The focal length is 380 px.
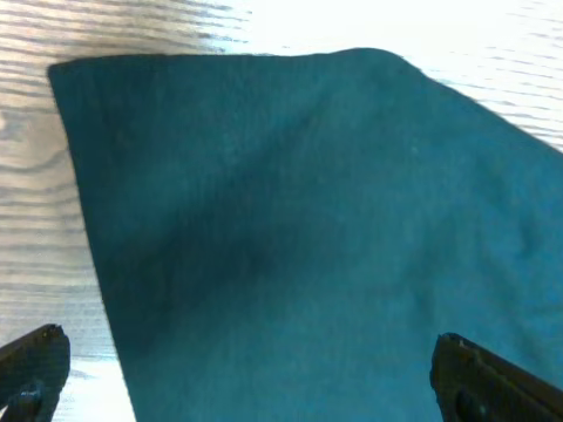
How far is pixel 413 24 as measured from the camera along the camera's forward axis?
0.171 metres

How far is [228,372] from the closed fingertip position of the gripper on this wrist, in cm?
12.5

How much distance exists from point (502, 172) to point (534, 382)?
154 mm

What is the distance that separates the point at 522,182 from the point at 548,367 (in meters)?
0.123

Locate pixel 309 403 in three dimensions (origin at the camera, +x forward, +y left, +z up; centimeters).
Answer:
(22.1, -1.6, -11.2)

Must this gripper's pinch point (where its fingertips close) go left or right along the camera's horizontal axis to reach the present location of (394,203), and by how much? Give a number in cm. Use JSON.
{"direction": "right", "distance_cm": 6.4}

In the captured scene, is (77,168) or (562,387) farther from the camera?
(562,387)

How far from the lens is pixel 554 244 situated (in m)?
0.218

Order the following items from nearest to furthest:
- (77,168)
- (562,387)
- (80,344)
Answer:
(77,168) → (80,344) → (562,387)

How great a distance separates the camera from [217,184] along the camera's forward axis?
0.176 meters

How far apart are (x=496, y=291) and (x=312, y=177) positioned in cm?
12.7

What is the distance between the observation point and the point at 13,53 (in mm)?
146

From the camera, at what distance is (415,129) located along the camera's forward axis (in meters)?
0.186

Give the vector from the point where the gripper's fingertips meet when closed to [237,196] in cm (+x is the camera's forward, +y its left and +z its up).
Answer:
(8.5, 1.3, 4.1)

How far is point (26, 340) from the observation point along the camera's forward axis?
76 millimetres

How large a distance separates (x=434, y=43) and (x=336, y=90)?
0.049 meters

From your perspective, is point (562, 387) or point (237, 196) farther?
point (562, 387)

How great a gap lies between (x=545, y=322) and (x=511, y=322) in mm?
22

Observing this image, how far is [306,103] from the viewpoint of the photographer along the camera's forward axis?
173 mm

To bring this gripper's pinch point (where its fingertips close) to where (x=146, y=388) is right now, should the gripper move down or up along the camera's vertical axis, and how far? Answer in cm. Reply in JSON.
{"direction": "down", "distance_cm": 6.3}

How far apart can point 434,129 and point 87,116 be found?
6.26 inches

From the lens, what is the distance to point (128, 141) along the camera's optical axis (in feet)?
0.537

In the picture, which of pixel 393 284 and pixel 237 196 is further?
pixel 393 284

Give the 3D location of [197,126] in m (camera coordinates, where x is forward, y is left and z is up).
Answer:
(0.167, 0.037, 0.038)

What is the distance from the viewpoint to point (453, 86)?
182 mm

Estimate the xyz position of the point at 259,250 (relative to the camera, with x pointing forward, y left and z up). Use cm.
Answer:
(18.9, 1.1, -2.0)

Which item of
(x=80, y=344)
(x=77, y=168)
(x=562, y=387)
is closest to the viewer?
(x=77, y=168)
